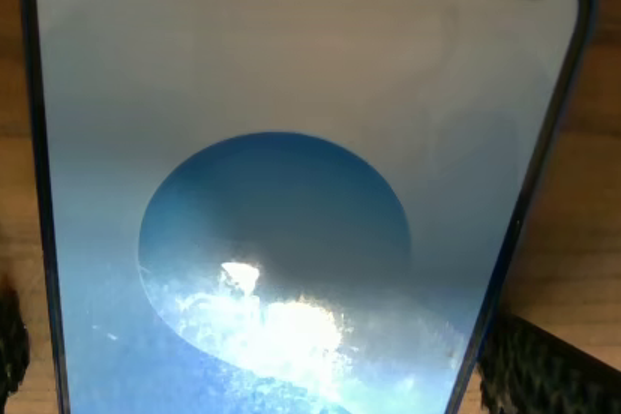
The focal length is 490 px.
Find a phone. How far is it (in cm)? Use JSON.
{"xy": [302, 72], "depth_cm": 7.1}
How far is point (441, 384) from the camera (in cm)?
9.3
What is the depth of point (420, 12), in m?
0.069
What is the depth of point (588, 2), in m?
0.068
